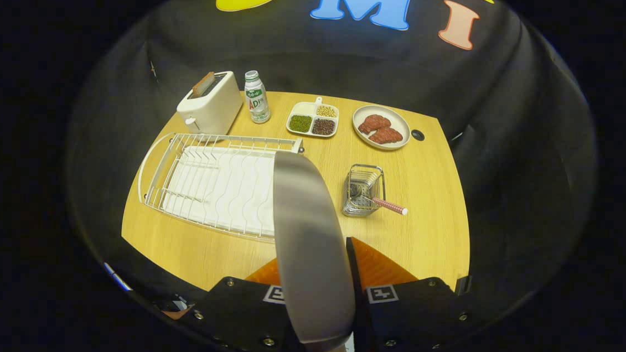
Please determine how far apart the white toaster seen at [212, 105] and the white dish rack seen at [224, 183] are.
240 millimetres or so.
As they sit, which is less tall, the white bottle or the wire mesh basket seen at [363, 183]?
It's the wire mesh basket.
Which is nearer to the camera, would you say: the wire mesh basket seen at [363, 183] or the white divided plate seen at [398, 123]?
Going with the wire mesh basket.
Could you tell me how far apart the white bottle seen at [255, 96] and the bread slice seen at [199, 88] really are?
185 millimetres
